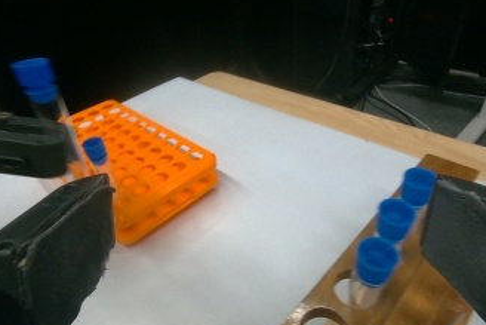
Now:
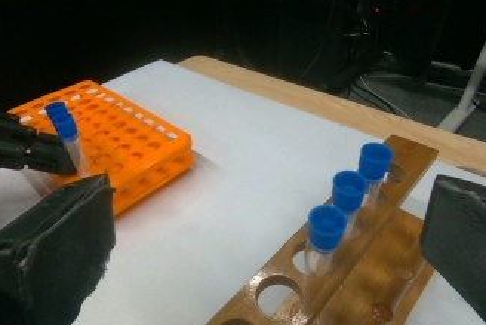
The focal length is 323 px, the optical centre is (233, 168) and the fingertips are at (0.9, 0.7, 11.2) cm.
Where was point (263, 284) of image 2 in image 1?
[305, 317]
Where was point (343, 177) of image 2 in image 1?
[388, 205]
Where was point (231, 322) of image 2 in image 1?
out of view
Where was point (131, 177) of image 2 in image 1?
[157, 198]
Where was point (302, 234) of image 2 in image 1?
[344, 263]
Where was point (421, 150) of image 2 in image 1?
[460, 170]
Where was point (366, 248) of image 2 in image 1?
[411, 278]
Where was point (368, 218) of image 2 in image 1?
[412, 246]
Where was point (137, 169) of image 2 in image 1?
[163, 190]
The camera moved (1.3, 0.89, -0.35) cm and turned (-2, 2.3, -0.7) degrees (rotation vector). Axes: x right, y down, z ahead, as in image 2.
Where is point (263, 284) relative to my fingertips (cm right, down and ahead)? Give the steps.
Match in image 1: (305, 317)
Lens distortion: small
Corrected for the turn = (305, 317) rotated by (2, -2.3, 0.7) degrees = (289, 303)
Disparity in x = 289 - 263 = 26 px
Pixels from centre = 289 - 233 = 56 px
Depth = (focal length * move right - pixels from centre * move ahead) / disparity = (323 * 1.3 - 56 * (-0.35)) / 26 = (419.9 - (-19.6)) / 26 = 439.5 / 26 = 16.9 cm
Right of the camera = (x - centre x) * depth / focal length = (263 - 233) * 16.9 / 323 = 1.6 cm
Down from the camera = (y - centre y) * depth / focal length = (284 - 168) * 16.9 / 323 = 6.1 cm
From the fingertips = (right, down, depth) - fingertips = (1.6, 6.1, 16.9) - (0.9, 0.7, 11.2) = (0.7, 5.4, 5.7) cm
Would the fingertips close on that exact spot? no
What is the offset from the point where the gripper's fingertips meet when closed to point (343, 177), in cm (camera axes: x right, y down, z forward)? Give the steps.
Match in image 1: (388, 205)
Lens distortion: small
Corrected for the turn = (388, 205) rotated by (2, -2.3, 0.7) degrees = (371, 195)
Disparity in x = 371 - 343 = 28 px
Pixels from centre = 371 - 233 = 138 px
Depth = (focal length * move right - pixels from centre * move ahead) / disparity = (323 * 1.3 - 138 * (-0.35)) / 28 = (419.9 - (-48.3)) / 28 = 468.2 / 28 = 16.7 cm
Right of the camera = (x - centre x) * depth / focal length = (343 - 233) * 16.7 / 323 = 5.7 cm
Down from the camera = (y - centre y) * depth / focal length = (177 - 168) * 16.7 / 323 = 0.5 cm
From the fingertips = (right, down, depth) - fingertips = (5.7, 0.5, 16.7) - (0.9, 0.7, 11.2) = (4.8, -0.2, 5.5) cm
Would the fingertips close on that exact spot? no
